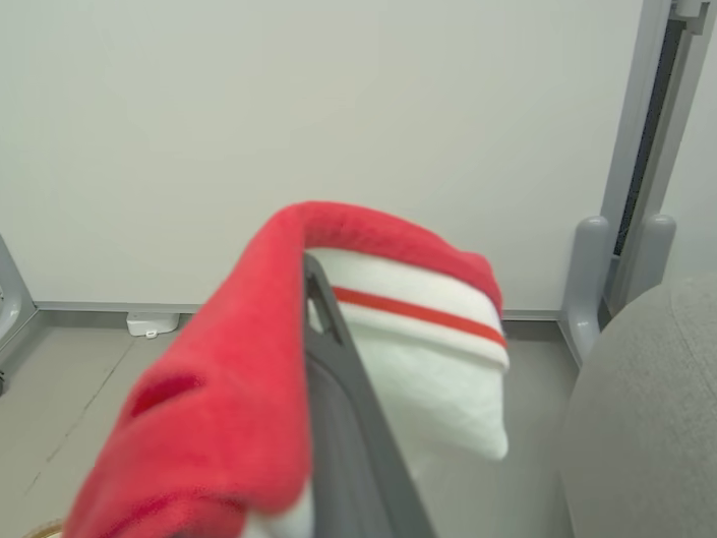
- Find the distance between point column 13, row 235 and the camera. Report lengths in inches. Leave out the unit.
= 30.8
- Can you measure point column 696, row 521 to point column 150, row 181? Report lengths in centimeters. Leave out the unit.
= 70.1
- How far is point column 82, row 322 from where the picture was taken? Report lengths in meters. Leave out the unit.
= 0.927
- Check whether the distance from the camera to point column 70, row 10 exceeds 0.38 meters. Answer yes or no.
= yes
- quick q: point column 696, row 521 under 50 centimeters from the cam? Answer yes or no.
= yes
